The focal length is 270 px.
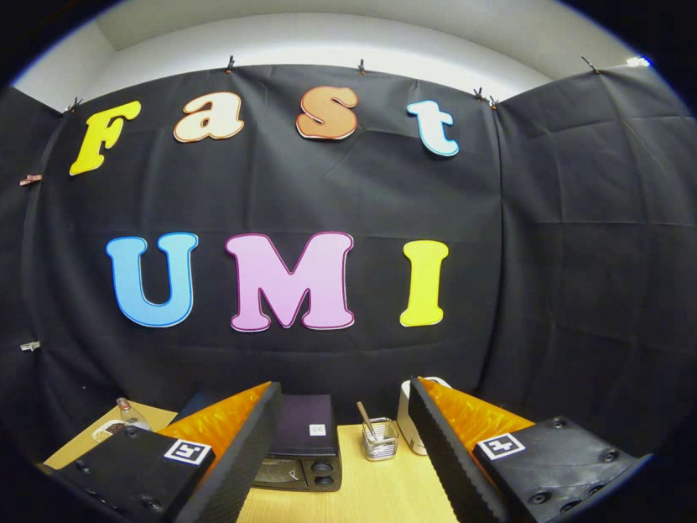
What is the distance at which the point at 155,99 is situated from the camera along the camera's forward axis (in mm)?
616

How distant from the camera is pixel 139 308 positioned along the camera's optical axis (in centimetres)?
63.8

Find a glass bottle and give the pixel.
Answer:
(131,416)

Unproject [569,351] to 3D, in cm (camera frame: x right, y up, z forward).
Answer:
(76.9, -34.5, 67.4)

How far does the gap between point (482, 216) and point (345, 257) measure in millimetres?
542

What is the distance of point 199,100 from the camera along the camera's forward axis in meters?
0.656

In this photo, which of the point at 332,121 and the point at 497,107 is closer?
the point at 332,121

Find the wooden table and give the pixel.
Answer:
[380, 504]

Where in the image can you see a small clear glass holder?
[380,441]

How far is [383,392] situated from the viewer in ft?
2.602

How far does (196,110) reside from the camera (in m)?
0.660

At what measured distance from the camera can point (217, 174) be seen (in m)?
0.688

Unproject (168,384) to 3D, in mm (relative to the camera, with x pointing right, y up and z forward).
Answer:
(-573, -439, 650)

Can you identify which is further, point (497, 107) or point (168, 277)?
point (497, 107)

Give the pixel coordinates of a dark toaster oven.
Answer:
[302, 452]

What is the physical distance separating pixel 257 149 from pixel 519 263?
0.999m

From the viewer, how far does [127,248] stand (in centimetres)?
63.0

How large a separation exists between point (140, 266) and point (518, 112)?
1.635 metres

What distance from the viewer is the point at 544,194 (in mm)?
820

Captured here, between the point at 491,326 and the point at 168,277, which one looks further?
the point at 491,326

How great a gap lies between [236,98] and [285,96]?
0.525 ft
